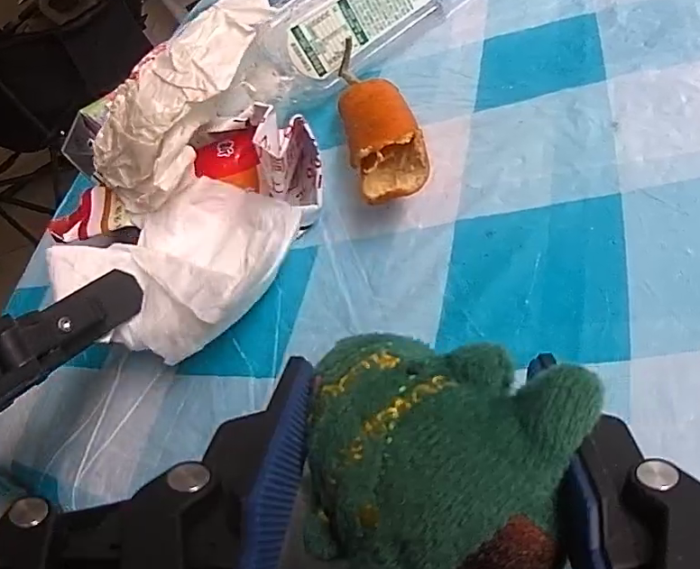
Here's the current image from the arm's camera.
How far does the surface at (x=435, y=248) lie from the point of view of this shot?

177 mm.

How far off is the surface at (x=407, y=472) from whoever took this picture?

Maybe 85 mm.

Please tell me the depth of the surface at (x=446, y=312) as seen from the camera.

The surface at (x=446, y=312) sits about 160 mm away.

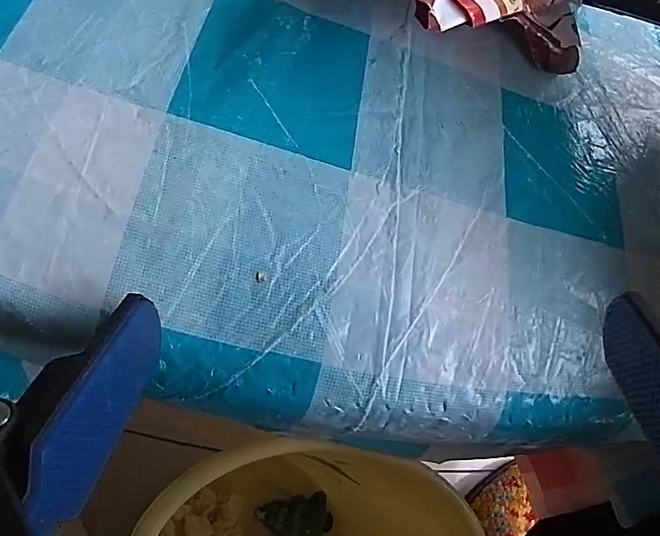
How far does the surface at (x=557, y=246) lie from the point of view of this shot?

172 mm.

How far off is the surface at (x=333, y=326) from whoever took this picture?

Maybe 140 mm.

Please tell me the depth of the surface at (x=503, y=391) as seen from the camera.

The surface at (x=503, y=391) sits about 148 mm away.

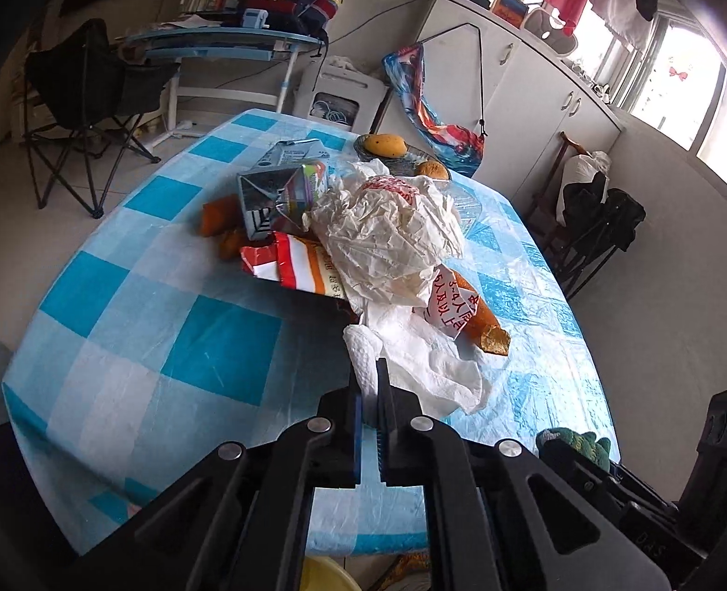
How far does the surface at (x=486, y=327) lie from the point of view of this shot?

190 mm.

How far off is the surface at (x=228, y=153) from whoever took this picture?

Maybe 266 mm.

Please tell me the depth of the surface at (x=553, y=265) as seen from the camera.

The surface at (x=553, y=265) sits about 1151 mm away.

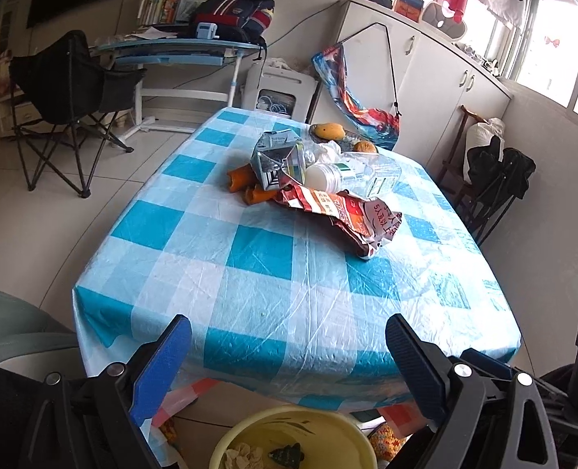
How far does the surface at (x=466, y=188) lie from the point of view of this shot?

1115 mm.

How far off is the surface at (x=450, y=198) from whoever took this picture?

Maybe 1334 mm.

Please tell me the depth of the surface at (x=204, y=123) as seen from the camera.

The surface at (x=204, y=123) sits about 408 mm away.

